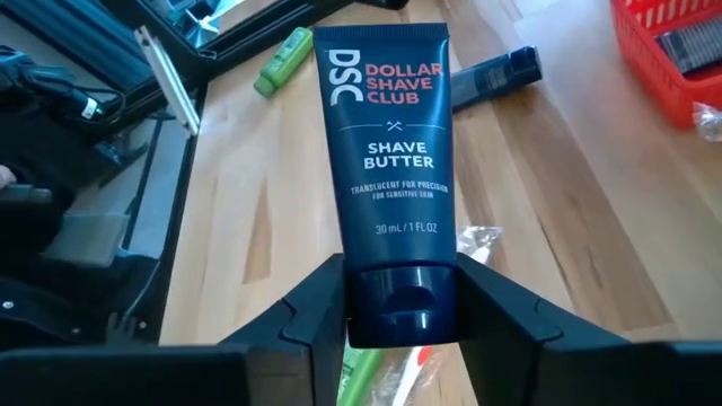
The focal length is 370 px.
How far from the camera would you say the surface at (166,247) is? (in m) 0.413m
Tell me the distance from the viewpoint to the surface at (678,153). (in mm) 228mm
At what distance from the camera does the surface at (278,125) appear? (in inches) 16.7in
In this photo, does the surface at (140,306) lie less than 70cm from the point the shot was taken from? Yes
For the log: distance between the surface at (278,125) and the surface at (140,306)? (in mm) 238mm
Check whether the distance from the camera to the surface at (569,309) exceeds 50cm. No
